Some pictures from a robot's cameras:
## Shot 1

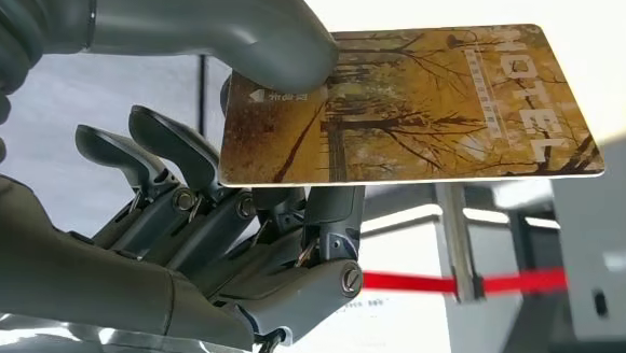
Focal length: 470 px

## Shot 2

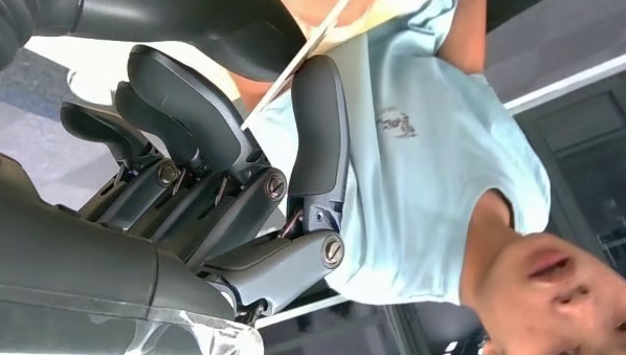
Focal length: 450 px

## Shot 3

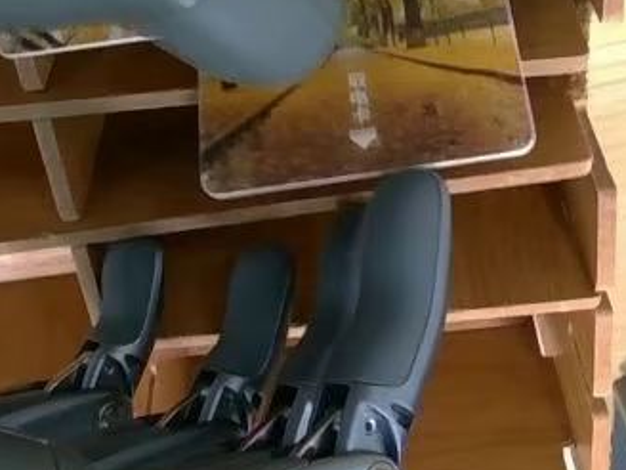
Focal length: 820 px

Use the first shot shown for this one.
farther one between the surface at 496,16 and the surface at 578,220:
The surface at 578,220.
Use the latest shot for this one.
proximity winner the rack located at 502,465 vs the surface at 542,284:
The surface at 542,284.
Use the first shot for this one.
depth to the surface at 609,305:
77.0 centimeters.
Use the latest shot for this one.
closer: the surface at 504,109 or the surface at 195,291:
The surface at 504,109.
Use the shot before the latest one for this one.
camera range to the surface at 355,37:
54.3 centimeters.
